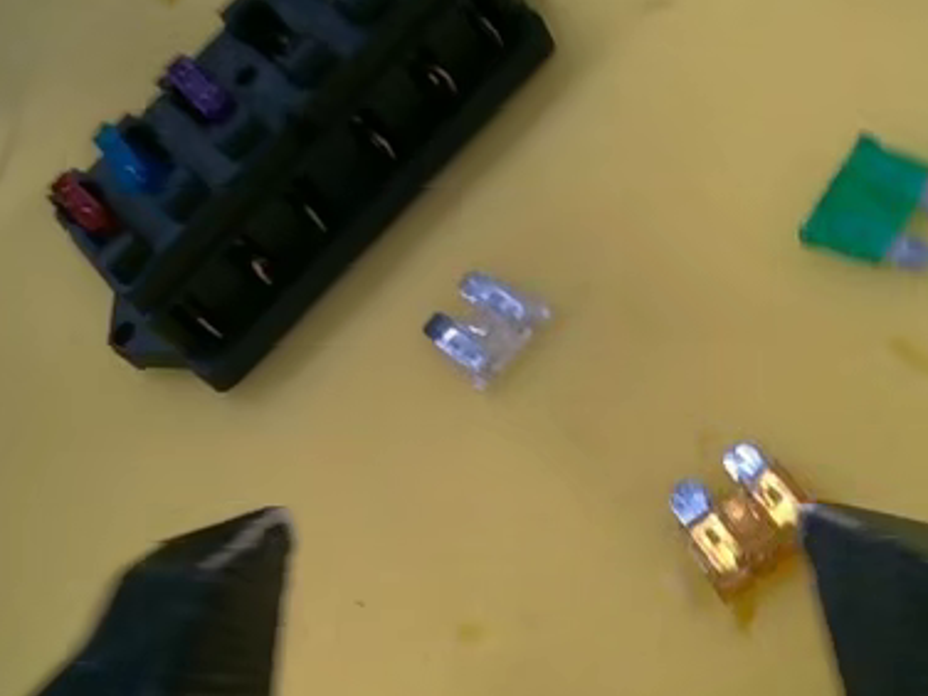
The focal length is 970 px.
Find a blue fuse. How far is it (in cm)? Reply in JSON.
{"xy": [141, 169], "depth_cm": 17.7}
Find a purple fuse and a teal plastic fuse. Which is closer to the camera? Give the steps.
Purple fuse: pixel (183, 80), depth ≈ 18.0 cm
Teal plastic fuse: pixel (882, 186), depth ≈ 14.3 cm
Depths: 14.3 < 18.0
Closer to the camera: teal plastic fuse
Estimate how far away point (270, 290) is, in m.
0.185
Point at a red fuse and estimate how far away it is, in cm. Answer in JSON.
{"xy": [75, 198], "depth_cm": 18.0}
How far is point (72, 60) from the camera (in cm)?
26.0
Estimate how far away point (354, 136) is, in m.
0.179
